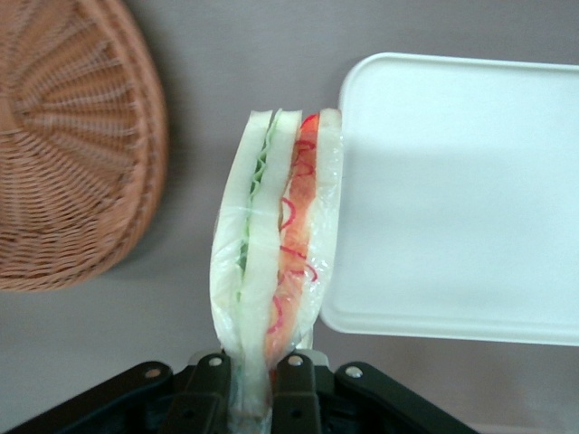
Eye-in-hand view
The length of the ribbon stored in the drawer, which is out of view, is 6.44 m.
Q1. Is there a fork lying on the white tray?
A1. No, there is no fork on the white tray.

Q2. What's the camera's distance to the cream tray at column 462, row 198?
A2. 31.8 centimeters

Q3. how far away is the spot at pixel column 194, row 202 from the camera in this shot
A3. 32.5 centimeters

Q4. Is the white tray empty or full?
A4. Empty

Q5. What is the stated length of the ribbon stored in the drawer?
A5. The stated length of the ribbon is 6.44 m.

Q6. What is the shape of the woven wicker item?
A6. Round

